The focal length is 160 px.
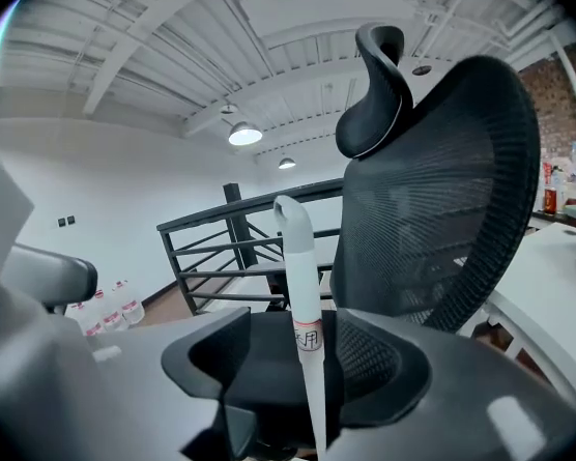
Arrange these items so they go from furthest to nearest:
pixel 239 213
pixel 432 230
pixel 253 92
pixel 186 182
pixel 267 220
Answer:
1. pixel 267 220
2. pixel 186 182
3. pixel 253 92
4. pixel 239 213
5. pixel 432 230

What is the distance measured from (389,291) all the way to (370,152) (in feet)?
0.933

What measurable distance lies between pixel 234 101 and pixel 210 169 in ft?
5.228

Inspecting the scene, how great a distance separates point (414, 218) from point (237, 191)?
2111 millimetres

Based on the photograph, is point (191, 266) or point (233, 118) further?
point (233, 118)

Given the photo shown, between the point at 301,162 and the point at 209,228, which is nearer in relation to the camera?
the point at 209,228

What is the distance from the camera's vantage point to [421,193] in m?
0.121

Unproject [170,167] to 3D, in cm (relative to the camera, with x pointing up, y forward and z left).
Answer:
(111.1, 228.2, 206.2)

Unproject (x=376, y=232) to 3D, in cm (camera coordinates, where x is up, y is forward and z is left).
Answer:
(-0.3, 22.7, -14.0)

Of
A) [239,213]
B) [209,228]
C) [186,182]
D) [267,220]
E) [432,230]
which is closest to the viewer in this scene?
[432,230]

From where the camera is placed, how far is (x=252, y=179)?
5.079 m

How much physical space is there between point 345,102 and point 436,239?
178.55 inches

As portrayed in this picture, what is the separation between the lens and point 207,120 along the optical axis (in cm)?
235.6

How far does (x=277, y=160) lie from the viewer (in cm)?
554.6

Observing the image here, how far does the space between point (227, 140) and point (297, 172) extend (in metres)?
2.636

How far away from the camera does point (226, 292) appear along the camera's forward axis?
1.481m

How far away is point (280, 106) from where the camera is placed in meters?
2.945

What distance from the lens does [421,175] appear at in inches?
4.76

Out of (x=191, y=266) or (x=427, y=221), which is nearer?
(x=427, y=221)

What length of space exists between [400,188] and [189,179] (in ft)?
11.028

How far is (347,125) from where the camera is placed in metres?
0.345

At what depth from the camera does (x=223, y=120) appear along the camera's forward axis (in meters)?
2.851

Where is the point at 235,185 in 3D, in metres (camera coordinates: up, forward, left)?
(0.595, 1.999, 0.699)
